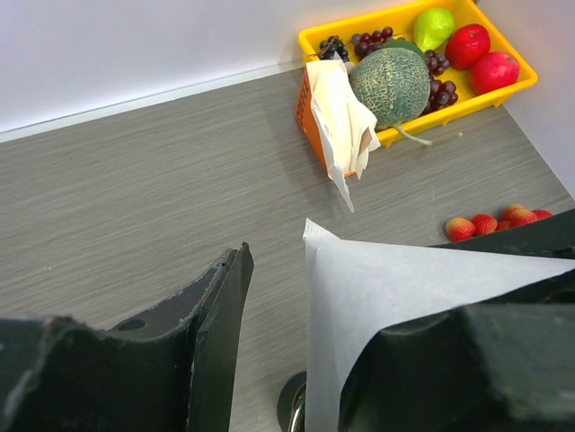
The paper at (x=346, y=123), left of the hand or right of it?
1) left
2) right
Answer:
2)
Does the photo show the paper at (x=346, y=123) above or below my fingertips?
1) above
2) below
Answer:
1)
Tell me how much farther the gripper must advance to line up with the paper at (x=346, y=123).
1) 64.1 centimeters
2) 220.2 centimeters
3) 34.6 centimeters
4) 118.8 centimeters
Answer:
3)
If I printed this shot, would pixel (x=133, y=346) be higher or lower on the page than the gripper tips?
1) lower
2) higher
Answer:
1)
